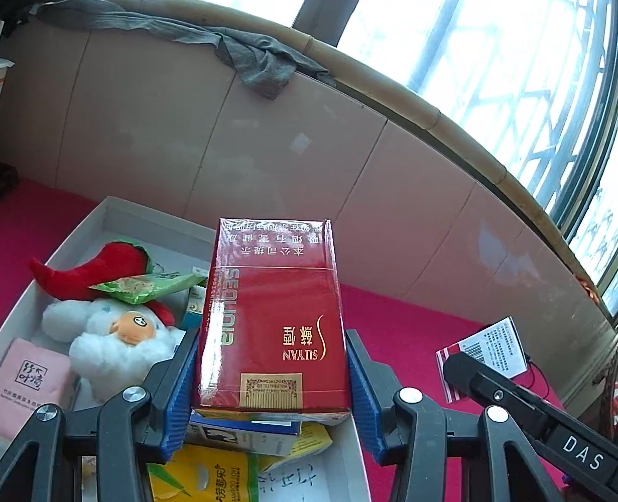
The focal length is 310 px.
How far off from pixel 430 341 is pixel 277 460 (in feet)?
1.201

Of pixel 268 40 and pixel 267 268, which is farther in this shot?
pixel 268 40

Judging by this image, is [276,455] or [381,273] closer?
[276,455]

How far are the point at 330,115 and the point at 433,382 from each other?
14.60 inches

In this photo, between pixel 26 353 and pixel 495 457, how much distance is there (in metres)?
0.231

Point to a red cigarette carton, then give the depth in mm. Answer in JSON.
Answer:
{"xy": [271, 316], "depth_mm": 107}

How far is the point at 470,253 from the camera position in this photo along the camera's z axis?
1.724 ft

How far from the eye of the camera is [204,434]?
14.3cm

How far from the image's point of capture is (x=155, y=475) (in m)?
0.116

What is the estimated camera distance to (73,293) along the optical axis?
179 mm

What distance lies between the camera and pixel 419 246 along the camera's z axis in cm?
48.9

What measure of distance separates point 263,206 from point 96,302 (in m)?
0.258

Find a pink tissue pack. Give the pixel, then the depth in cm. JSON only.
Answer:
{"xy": [22, 381], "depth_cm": 10.8}

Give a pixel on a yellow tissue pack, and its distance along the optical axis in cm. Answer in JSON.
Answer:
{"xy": [209, 492], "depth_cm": 12.5}

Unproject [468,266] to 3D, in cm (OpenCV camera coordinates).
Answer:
(30.8, 2.7, 54.1)

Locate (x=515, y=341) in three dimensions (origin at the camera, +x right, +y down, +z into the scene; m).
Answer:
(0.113, 0.046, 0.134)

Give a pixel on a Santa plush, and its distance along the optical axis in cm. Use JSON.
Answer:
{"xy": [113, 331], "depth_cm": 15.4}

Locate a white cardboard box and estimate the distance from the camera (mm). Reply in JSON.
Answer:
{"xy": [134, 215], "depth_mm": 308}

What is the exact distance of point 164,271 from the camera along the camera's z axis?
0.304 m

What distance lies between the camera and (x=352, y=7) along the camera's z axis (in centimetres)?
38.2

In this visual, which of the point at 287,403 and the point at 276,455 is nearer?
the point at 287,403

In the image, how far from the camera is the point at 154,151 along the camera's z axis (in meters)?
0.332
